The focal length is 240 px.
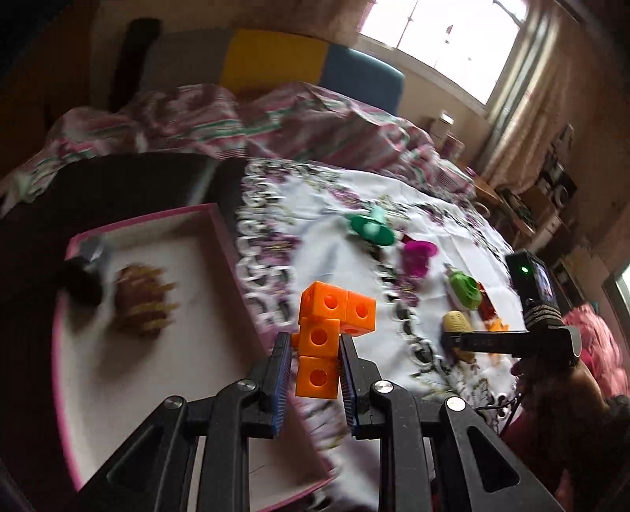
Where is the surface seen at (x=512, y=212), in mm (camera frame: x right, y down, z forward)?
(1410, -441, 1229)

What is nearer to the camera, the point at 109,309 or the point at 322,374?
the point at 322,374

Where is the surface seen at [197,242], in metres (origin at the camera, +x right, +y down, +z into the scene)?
(-0.134, -0.038, 0.257)

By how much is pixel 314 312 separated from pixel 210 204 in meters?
0.21

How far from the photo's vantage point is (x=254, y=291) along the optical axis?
0.792ft

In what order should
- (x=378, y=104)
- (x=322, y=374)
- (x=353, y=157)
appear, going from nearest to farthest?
(x=322, y=374)
(x=353, y=157)
(x=378, y=104)

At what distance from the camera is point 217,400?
6.9cm

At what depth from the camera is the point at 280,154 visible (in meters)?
0.60

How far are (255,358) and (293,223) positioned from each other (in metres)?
0.20

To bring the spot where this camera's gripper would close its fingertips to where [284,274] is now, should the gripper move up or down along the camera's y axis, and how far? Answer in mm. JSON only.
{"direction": "up", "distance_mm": 36}

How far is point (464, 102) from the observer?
102.6 centimetres

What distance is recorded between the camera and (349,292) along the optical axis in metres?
0.13

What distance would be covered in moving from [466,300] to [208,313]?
1.121ft

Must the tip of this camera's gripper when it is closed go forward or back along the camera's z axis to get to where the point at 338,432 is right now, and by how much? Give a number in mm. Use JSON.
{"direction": "forward", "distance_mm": 39}

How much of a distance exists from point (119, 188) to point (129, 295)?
294mm

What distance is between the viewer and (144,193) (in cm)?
30.2

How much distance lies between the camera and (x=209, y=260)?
0.25 meters

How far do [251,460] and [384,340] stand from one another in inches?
7.08

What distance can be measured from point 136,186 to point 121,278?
0.27 m

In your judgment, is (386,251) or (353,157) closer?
(386,251)

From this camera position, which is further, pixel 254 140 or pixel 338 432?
pixel 254 140

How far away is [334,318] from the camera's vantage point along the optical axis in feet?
0.40

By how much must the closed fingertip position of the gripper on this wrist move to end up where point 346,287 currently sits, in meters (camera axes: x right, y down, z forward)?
(0.040, -0.020, 0.154)

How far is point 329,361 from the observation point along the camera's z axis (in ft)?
0.37

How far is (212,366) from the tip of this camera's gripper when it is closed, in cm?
10.5

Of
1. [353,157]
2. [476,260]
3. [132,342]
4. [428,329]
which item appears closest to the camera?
[132,342]

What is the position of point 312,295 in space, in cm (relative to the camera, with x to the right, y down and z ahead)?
(0.0, 1.1, 12.4)
